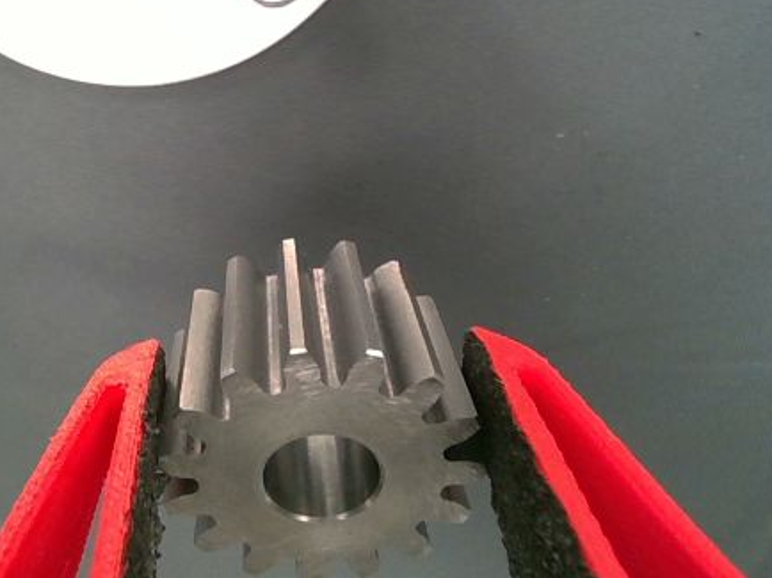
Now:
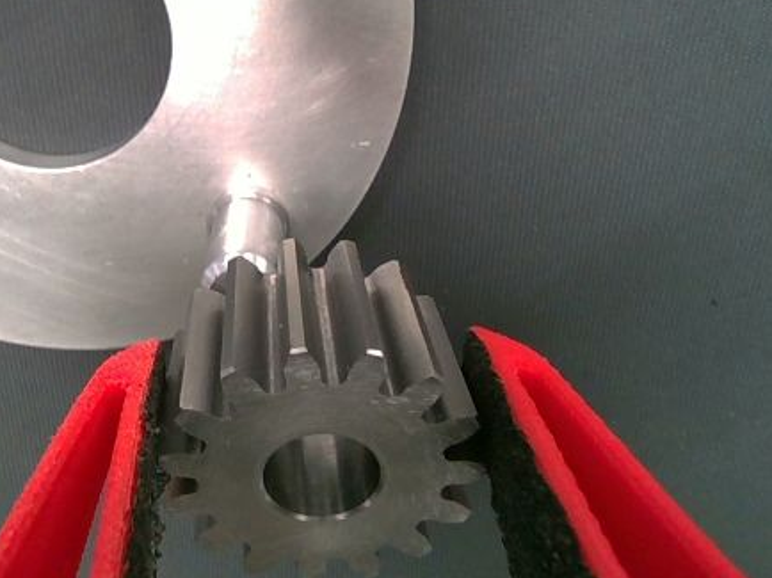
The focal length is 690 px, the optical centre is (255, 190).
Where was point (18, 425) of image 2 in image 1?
[75, 170]
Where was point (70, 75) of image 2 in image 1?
out of view
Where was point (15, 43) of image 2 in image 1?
out of view
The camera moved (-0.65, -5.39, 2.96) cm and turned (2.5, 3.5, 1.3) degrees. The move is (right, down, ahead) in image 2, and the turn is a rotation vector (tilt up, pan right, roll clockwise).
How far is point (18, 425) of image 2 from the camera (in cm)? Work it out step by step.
Match in image 1: (75, 170)
Lens distortion: small
Corrected for the turn = (75, 170) rotated by (-2.5, -3.5, -1.3) degrees = (29, 205)
Parallax in y = 205 − 425 = -220 px
Pixels from centre = 205 − 190 = 15 px
Depth = (focal length × move down − pixels from centre × move ahead) / parallax = (690 × (-5.39) − 15 × 2.96) / (-220) = (-3719.1 − 44.4) / (-220) = -3763.5 / (-220) = 17.1 cm
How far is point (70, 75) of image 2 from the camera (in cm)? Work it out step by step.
Match in image 1: out of view, so can't triangulate
Estimated depth ≈ 13.4 cm
